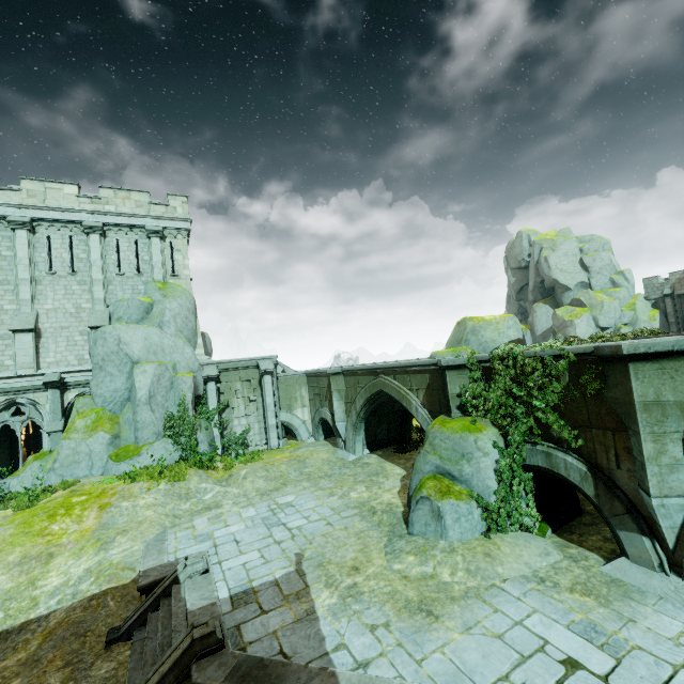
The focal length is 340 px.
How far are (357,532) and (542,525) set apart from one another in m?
5.25

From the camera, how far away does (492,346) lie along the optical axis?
14328 millimetres

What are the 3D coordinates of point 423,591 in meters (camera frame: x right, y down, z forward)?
(1.82, 5.57, 7.63)

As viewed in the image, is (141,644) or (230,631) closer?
(230,631)

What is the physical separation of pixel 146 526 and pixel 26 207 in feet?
59.3

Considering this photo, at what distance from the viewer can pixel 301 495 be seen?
1421 cm

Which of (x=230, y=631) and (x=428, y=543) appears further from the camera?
(x=428, y=543)

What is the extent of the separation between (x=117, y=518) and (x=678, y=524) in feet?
54.3

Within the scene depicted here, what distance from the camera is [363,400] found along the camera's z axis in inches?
675

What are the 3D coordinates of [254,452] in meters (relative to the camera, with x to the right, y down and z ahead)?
(-5.41, 6.87, 21.23)

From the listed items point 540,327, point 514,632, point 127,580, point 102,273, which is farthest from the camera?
point 540,327

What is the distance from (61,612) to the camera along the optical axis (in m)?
9.17

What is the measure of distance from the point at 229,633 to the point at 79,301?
1916 cm

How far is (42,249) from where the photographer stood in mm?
18734

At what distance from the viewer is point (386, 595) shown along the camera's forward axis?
7.62m

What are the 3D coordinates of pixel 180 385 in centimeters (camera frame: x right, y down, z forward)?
(-883, 236, 1866)

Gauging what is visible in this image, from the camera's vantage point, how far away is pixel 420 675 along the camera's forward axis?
5.64 m

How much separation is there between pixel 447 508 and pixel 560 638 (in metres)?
3.40

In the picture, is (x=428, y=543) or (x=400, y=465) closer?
(x=428, y=543)

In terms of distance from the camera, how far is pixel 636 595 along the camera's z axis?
22.3 feet

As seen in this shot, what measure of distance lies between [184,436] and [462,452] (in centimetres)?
1466

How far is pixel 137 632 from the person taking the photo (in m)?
8.33

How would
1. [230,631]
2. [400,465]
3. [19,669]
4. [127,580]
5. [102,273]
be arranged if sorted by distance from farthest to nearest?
[102,273] > [400,465] > [127,580] > [19,669] > [230,631]
